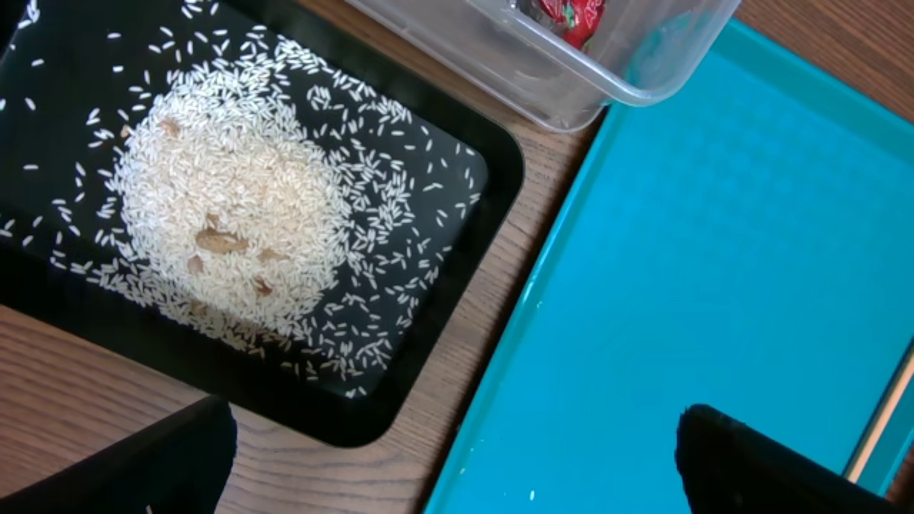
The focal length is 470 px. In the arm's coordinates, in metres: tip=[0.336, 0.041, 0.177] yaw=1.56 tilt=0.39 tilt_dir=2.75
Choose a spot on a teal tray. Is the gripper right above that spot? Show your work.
Teal tray: at (719, 294)
Where the gripper would land: (410, 285)
Gap right in the picture ≈ 0.200 m
Gap up in the picture ≈ -0.008 m
Picture right, in the arm's axes = (cos(yaw), sin(yaw)) = (cos(1.56), sin(1.56)) = (0.011, 1.000)
Picture up, in the arm's axes = (-sin(yaw), cos(yaw)) = (-1.000, 0.011)
Move = gap right × picture right + gap up × picture up = 0.200 × (0.011, 1.000) + (-0.008) × (-1.000, 0.011) = (0.010, 0.200) m
New position = tip + move = (0.336, 0.041) + (0.010, 0.200) = (0.346, 0.241) m
Length of the move = √(0.010² + 0.200²) = 0.200 m
Lined up (within 0.02 m)? 0.200 ≥ 0.02, so no
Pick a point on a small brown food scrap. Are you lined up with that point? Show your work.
Small brown food scrap: at (217, 242)
Where the gripper would land: (410, 285)
Gap right in the picture ≈ -0.105 m
Gap up in the picture ≈ 0.026 m
Picture right, in the arm's axes = (cos(yaw), sin(yaw)) = (cos(1.56), sin(1.56)) = (0.011, 1.000)
Picture up, in the arm's axes = (-sin(yaw), cos(yaw)) = (-1.000, 0.011)
Move = gap right × picture right + gap up × picture up = -0.105 × (0.011, 1.000) + 0.026 × (-1.000, 0.011) = (-0.027, -0.105) m
New position = tip + move = (0.336, 0.041) + (-0.027, -0.105) = (0.309, -0.064) m
Length of the move = √((-0.027)² + (-0.105)²) = 0.108 m
Lined up (within 0.02 m)? 0.108 ≥ 0.02, so no
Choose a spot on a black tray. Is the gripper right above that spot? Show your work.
Black tray: at (72, 86)
Where the gripper would land: (410, 285)
Gap right in the picture ≈ -0.173 m
Gap up in the picture ≈ 0.106 m
Picture right, in the arm's axes = (cos(yaw), sin(yaw)) = (cos(1.56), sin(1.56)) = (0.011, 1.000)
Picture up, in the arm's axes = (-sin(yaw), cos(yaw)) = (-1.000, 0.011)
Move = gap right × picture right + gap up × picture up = -0.173 × (0.011, 1.000) + 0.106 × (-1.000, 0.011) = (-0.108, -0.172) m
New position = tip + move = (0.336, 0.041) + (-0.108, -0.172) = (0.228, -0.131) m
Length of the move = √((-0.108)² + (-0.172)²) = 0.203 m
Lined up (within 0.02 m)? 0.203 ≥ 0.02, so no
